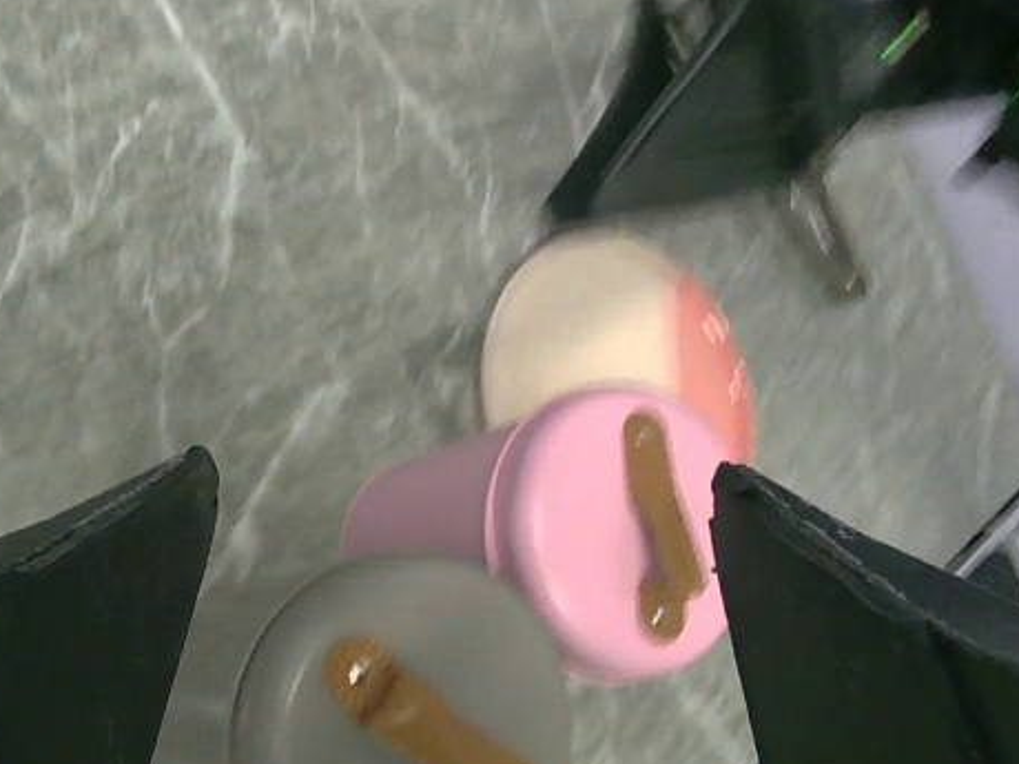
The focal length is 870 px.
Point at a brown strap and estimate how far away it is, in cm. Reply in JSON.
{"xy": [382, 696], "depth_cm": 23.5}
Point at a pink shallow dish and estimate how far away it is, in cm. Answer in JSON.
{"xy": [594, 313], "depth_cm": 53.4}
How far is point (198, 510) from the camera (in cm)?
14.3
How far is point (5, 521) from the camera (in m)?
0.35
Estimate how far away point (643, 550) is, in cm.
30.9
